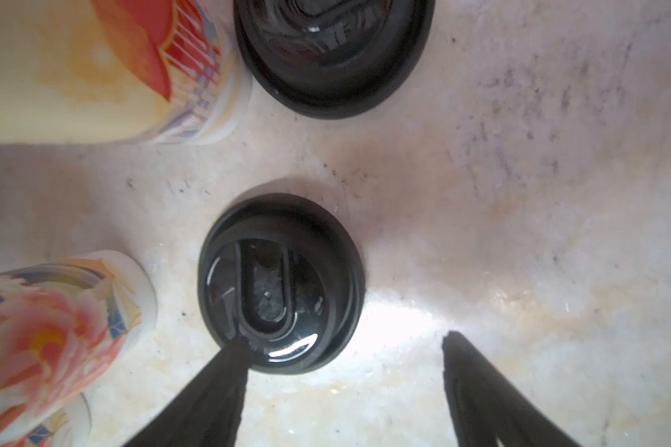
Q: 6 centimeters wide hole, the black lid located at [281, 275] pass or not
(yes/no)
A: no
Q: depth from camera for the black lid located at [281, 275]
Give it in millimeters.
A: 119 millimeters
